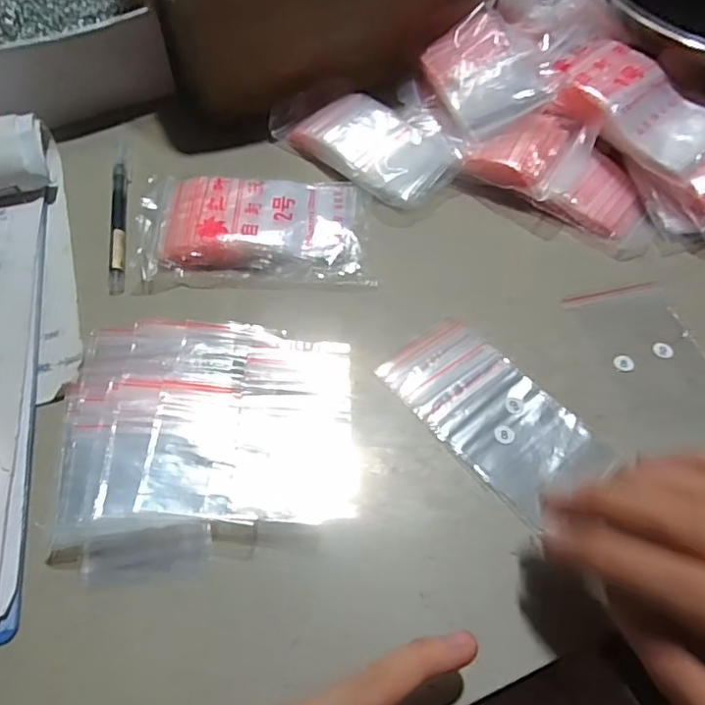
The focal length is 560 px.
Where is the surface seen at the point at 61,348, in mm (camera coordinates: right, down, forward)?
(-175, -2, 324)

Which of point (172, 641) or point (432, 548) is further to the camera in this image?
point (432, 548)

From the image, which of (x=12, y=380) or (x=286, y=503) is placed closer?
(x=286, y=503)

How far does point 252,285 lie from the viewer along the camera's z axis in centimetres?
36.0

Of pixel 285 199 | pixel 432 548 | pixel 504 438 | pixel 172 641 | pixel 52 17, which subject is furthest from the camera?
pixel 52 17

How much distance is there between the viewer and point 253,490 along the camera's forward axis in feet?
0.919

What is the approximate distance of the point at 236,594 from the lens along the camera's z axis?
0.828 feet

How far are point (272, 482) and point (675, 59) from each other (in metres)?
0.408

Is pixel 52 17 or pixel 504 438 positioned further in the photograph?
pixel 52 17

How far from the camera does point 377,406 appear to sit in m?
0.306

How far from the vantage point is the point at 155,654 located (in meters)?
0.235

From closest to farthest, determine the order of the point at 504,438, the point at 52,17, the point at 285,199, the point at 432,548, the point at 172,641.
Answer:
the point at 172,641
the point at 432,548
the point at 504,438
the point at 285,199
the point at 52,17

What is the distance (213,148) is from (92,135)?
95mm

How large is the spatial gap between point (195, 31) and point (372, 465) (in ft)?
1.029

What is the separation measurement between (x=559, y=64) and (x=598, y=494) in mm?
303

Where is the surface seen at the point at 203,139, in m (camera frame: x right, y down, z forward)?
(-0.114, -0.161, 0.425)

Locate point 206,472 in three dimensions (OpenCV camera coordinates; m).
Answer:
(-0.075, 0.062, 0.281)

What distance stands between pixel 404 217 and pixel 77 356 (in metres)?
0.228

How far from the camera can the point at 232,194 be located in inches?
14.63

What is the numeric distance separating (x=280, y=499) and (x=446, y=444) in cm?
9.0

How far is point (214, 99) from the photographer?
408mm

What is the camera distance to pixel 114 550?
258 mm

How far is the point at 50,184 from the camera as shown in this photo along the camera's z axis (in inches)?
15.15
